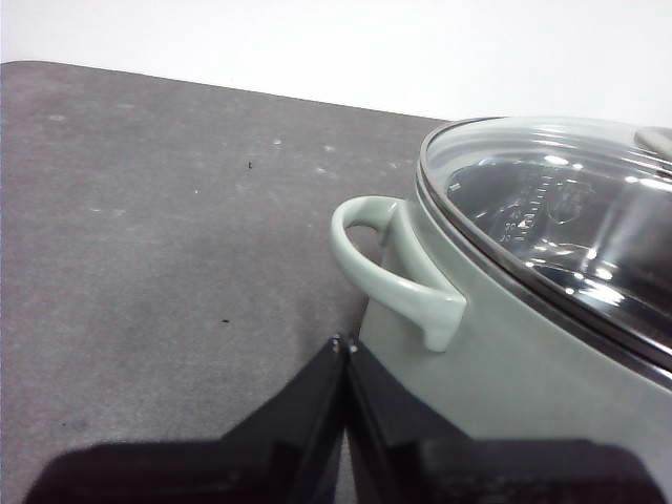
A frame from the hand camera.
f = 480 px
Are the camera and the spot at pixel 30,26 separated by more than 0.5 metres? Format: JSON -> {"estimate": true}
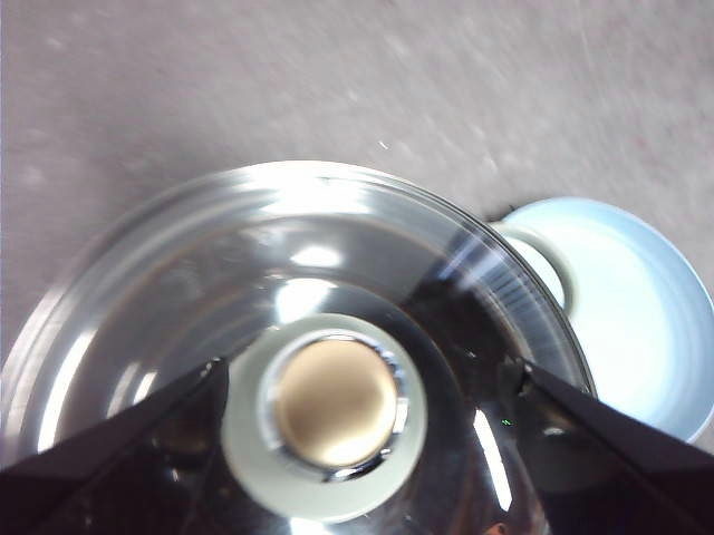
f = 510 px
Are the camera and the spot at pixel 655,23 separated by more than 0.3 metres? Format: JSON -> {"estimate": true}
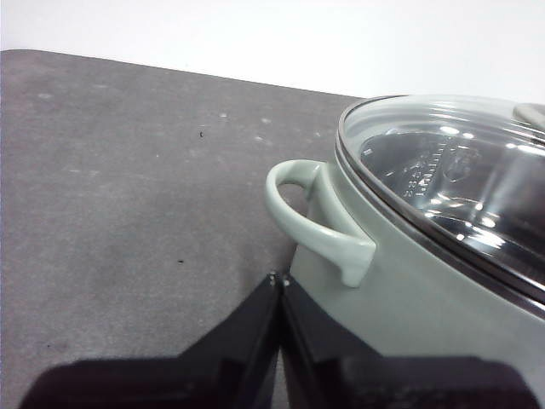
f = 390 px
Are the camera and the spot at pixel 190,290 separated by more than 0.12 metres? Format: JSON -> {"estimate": true}
